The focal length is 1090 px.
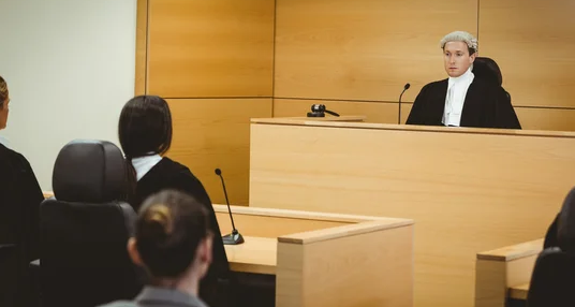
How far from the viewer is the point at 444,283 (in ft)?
17.4

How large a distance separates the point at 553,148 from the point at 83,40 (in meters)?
3.07

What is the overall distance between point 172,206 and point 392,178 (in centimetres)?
342

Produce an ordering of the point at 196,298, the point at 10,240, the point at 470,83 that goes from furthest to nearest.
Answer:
the point at 470,83, the point at 10,240, the point at 196,298

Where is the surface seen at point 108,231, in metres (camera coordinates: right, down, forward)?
(-0.60, 0.26, 3.66)

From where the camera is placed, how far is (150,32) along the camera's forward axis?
6849mm

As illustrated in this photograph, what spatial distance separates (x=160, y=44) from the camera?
695 centimetres

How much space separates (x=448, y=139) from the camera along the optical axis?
17.4 feet

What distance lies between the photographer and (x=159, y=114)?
3.68 metres

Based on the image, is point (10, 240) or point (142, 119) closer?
point (142, 119)

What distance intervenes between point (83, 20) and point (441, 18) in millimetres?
2590

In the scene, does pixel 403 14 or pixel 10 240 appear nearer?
pixel 10 240

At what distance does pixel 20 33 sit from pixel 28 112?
483mm

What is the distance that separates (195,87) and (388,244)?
339cm

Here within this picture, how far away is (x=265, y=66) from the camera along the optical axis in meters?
8.28

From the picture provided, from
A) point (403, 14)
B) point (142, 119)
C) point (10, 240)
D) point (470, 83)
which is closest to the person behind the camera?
point (142, 119)

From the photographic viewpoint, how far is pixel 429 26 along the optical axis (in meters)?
7.84

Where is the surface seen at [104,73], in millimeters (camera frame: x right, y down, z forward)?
(-1133, -495, 6763)

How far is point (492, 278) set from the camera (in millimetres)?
3731

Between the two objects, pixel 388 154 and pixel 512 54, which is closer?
pixel 388 154

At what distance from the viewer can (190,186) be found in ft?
12.2

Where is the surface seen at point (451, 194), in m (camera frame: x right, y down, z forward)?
(0.80, 0.20, 5.30)

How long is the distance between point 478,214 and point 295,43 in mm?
3412
